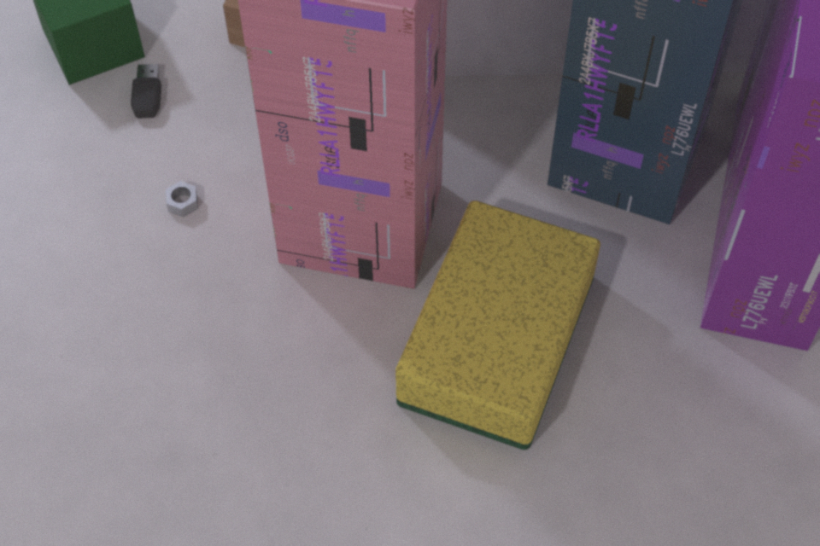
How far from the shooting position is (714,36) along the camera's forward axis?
2.077ft

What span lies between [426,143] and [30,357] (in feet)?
0.759

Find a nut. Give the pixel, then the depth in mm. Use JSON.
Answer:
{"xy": [180, 191], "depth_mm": 770}

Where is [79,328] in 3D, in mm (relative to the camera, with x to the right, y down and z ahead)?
(-170, 29, 730)

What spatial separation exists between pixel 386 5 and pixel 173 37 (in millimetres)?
303

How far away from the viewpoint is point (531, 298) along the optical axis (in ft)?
2.286

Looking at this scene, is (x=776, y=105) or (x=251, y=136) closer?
(x=776, y=105)

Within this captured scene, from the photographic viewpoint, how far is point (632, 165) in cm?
73.3

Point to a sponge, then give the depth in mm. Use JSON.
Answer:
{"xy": [497, 324], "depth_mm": 689}

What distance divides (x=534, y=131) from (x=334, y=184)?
16.5 cm

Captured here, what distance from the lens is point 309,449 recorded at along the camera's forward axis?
27.36 inches

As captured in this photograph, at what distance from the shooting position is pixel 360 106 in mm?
618

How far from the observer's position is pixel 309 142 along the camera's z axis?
650mm

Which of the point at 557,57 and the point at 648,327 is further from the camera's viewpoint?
the point at 557,57

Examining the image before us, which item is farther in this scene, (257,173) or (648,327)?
(257,173)

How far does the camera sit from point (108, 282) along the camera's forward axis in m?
0.745

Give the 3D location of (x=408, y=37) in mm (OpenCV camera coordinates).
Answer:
(-1, -95, 572)

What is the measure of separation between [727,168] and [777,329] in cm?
10.7

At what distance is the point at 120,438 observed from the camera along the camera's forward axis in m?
0.698
